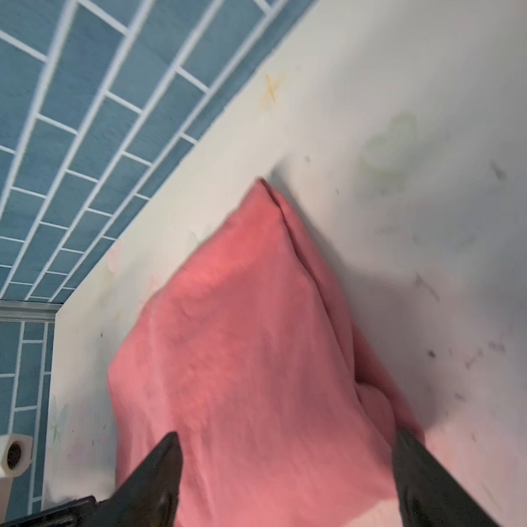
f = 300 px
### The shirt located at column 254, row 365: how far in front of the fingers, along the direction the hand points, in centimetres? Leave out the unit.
6.4

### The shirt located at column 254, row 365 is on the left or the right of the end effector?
left

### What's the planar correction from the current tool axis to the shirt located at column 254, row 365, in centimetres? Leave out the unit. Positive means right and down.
(-1.3, 2.9)

